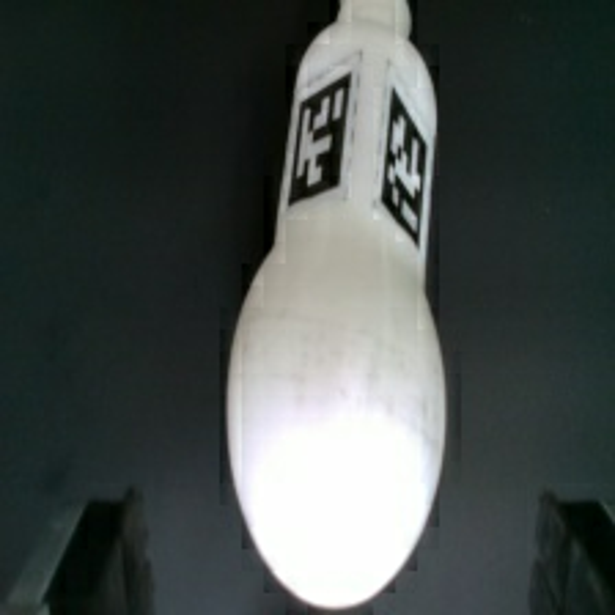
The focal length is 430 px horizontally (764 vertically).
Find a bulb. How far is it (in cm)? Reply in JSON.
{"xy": [336, 410], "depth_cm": 9.3}
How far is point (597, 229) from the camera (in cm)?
17.8
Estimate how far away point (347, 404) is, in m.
0.09
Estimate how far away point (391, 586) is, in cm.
15.2
